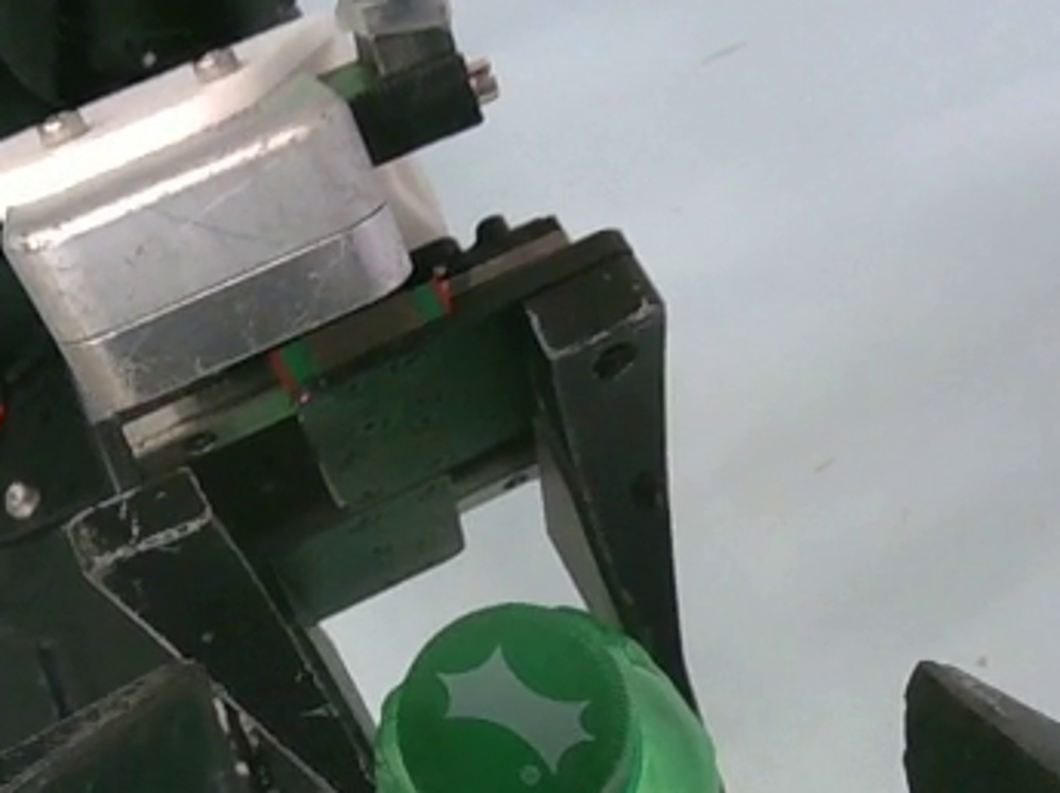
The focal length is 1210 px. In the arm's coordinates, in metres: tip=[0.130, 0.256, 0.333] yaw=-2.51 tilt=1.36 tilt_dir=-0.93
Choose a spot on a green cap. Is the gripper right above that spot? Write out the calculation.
Green cap: pixel (511, 705)
Spot straight below the gripper: (554, 696)
Error right in the picture ≈ -0.006 m
Error up in the picture ≈ -0.001 m
Picture right, in the arm's axes = (cos(yaw), sin(yaw)) = (cos(-2.51), sin(-2.51)) = (-0.807, -0.590)
Picture up, in the arm's axes = (-sin(yaw), cos(yaw)) = (0.590, -0.807)
Move = error right × picture right + error up × picture up = -0.006 × (-0.807, -0.590) + (-0.001) × (0.590, -0.807) = (0.004, 0.004) m
Target = tip + move = (0.130, 0.256) + (0.004, 0.004) = (0.134, 0.260) m
Length of the move = √(0.004² + 0.004²) = 0.006 m
Lined up (within 0.02 m)? 0.006 < 0.02, so yes
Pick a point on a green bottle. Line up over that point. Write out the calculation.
Green bottle: pixel (545, 763)
Spot straight below the gripper: (554, 696)
Error right in the picture ≈ -0.001 m
Error up in the picture ≈ -0.009 m
Picture right, in the arm's axes = (cos(yaw), sin(yaw)) = (cos(-2.51), sin(-2.51)) = (-0.807, -0.590)
Picture up, in the arm's axes = (-sin(yaw), cos(yaw)) = (0.590, -0.807)
Move = error right × picture right + error up × picture up = -0.001 × (-0.807, -0.590) + (-0.009) × (0.590, -0.807) = (-0.005, 0.008) m
Target = tip + move = (0.130, 0.256) + (-0.005, 0.008) = (0.125, 0.264) m
Length of the move = √((-0.005)² + 0.008²) = 0.009 m
Already lined up (within 0.02 m)? 0.009 < 0.02, so yes
